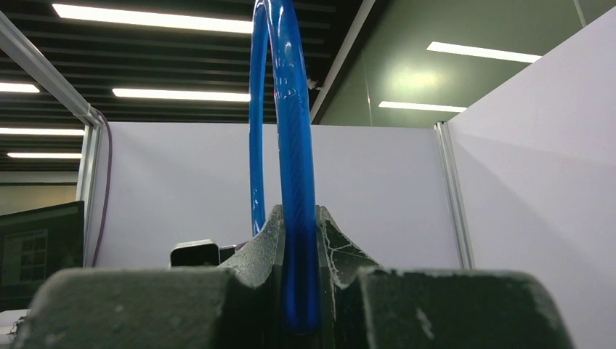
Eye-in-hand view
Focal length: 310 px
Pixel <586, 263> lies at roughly 604mm from the camera.
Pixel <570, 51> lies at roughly 626mm from the camera.
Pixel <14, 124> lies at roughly 3049mm from the camera.
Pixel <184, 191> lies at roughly 822mm from the camera.
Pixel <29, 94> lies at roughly 2677mm from the camera.
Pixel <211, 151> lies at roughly 864mm from the camera.
